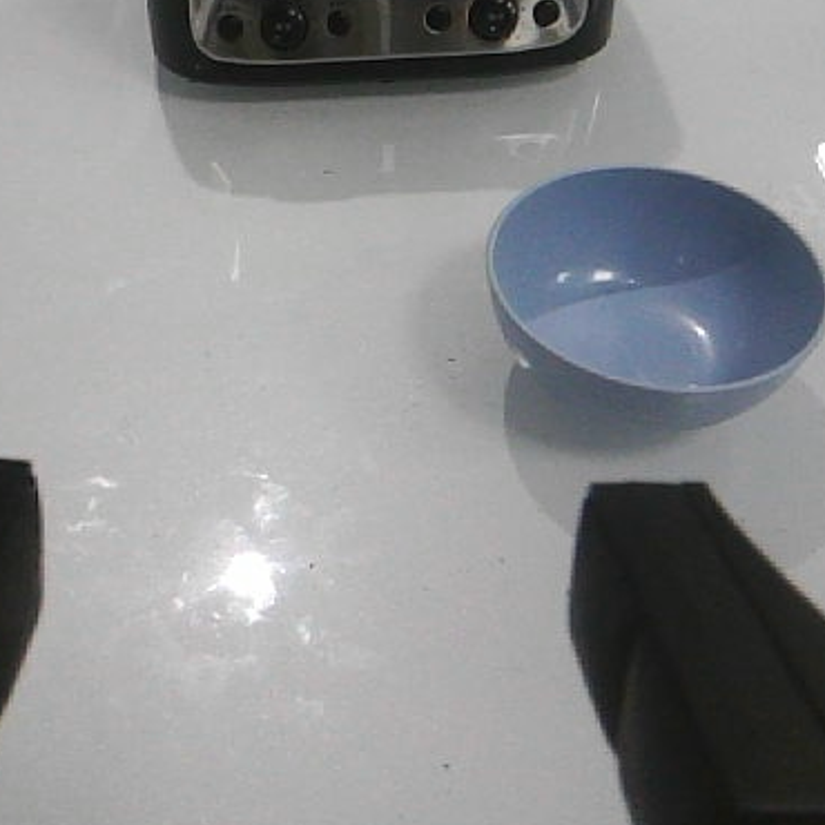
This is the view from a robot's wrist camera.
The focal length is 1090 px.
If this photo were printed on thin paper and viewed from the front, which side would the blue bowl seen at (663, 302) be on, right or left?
Right.
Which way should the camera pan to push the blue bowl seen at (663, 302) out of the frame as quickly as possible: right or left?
Left.
